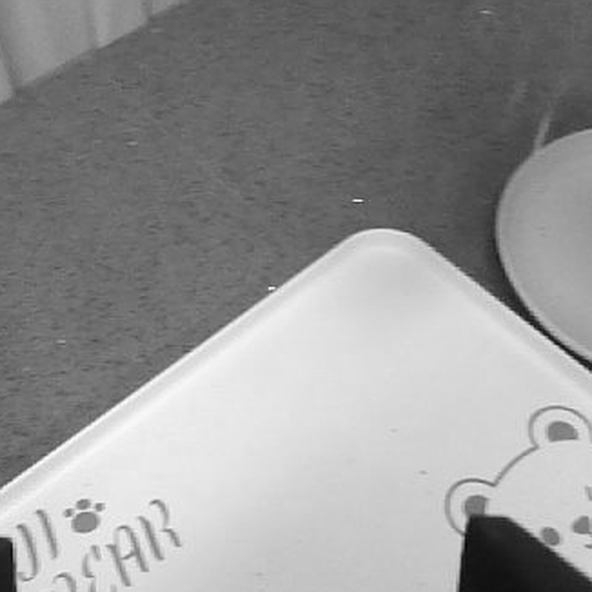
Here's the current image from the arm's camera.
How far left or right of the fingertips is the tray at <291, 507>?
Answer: 0.037 m right
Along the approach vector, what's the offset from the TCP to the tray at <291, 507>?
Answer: 0.308 m
